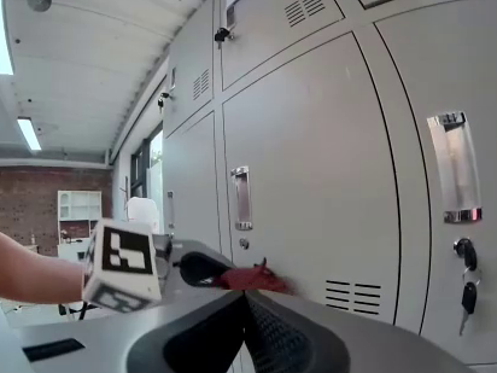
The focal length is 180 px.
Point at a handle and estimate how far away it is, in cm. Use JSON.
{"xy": [240, 175], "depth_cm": 31.3}
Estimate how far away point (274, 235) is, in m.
0.265
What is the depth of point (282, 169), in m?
0.254
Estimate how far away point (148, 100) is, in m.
2.051
